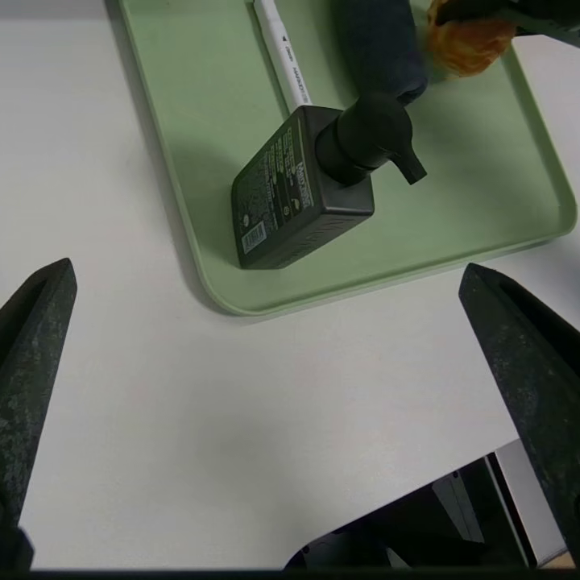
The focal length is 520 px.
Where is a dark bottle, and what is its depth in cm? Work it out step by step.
Location: (300, 190)
Edge pixels: (283, 123), (348, 228)
Size in pixels = √((348 - 283)² + (228 - 123)²) = 123 px
Real size ≈ 6.6 cm
Depth = focal length × real size / size in pixels = 520 × 6.6 / 123 = 27.9 cm
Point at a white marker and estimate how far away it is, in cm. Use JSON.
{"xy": [275, 35], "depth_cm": 38.5}
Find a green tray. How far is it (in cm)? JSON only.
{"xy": [490, 204], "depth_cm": 44.7}
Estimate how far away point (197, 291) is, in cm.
33.0
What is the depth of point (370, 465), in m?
0.344
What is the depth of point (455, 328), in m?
0.401
